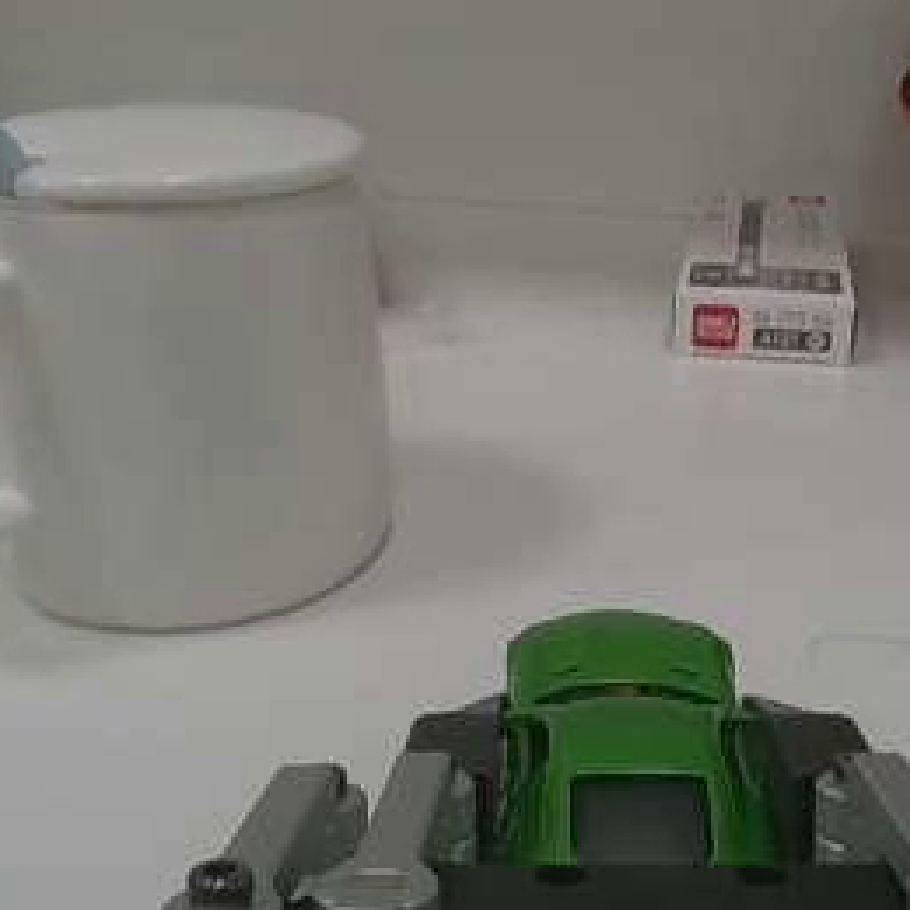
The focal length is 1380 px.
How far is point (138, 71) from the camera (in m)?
0.650
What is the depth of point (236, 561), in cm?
28.4
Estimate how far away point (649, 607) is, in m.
0.300
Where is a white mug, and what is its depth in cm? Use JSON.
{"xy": [169, 295], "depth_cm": 26.2}
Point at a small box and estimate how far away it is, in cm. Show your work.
Position in the image: (768, 295)
Edges: (680, 271), (847, 282)
Size in the image = sqrt((847 - 680)^2 + (282 - 271)^2) = 167 px
True size ≈ 5.5 cm
Distance = focal length * true size / size in the image = 1380 * 5.5 / 167 = 45.4 cm
